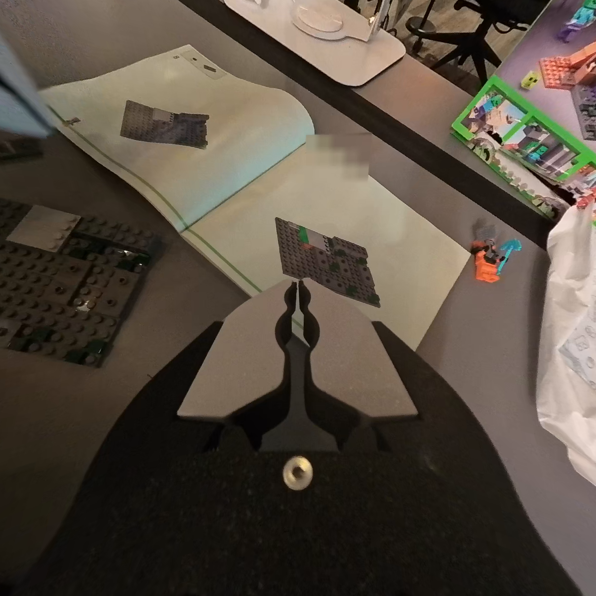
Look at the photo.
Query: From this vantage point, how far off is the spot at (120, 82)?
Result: 0.246 meters
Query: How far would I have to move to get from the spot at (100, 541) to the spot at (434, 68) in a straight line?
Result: 2.364 meters
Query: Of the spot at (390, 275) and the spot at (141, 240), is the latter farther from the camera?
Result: no
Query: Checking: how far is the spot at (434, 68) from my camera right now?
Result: 1.610 meters
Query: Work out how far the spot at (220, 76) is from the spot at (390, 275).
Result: 0.283 meters
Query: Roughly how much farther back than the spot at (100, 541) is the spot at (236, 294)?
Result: 0.147 meters
